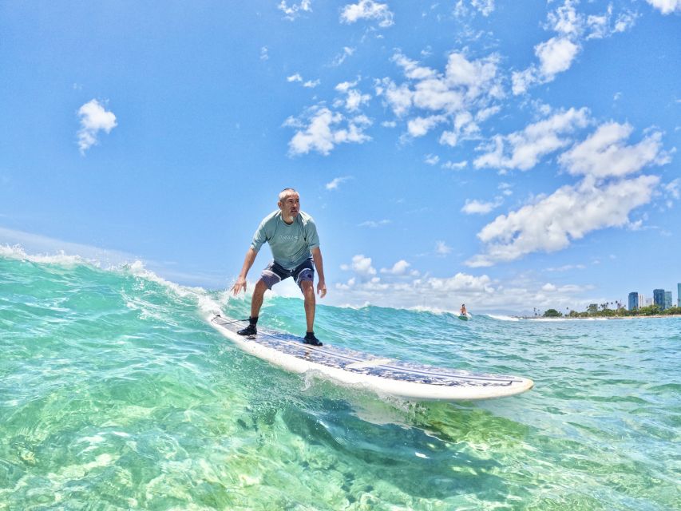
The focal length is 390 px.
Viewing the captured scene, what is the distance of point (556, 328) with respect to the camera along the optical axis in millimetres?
29312

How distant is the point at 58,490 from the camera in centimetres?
288

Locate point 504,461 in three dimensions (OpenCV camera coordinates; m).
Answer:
(1.63, 2.05, 3.88)

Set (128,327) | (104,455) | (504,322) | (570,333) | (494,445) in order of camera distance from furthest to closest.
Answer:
(504,322)
(570,333)
(128,327)
(494,445)
(104,455)

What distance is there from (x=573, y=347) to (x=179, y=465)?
13706mm

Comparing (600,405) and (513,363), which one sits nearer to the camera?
(600,405)

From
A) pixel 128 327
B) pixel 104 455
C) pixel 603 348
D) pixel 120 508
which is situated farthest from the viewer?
pixel 603 348

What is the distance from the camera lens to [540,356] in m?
11.0

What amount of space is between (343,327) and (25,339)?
33.5 ft

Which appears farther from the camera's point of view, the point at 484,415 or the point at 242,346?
the point at 242,346

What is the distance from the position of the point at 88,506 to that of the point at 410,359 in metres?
7.11

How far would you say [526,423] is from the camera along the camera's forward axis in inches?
194

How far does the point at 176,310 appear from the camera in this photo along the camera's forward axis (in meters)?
10.7

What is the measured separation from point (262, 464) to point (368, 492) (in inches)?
38.0

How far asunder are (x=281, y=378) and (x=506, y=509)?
3561mm

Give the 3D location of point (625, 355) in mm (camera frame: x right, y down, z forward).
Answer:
(8031, 2823, 10992)

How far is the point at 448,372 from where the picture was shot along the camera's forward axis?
549cm

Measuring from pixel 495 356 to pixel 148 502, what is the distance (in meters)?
9.76

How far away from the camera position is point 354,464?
12.0ft

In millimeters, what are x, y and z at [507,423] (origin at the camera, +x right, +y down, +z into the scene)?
(2097, 2112, 4902)

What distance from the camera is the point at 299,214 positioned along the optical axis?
6992 mm

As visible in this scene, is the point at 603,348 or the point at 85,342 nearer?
the point at 85,342

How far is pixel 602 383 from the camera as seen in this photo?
7.21 m
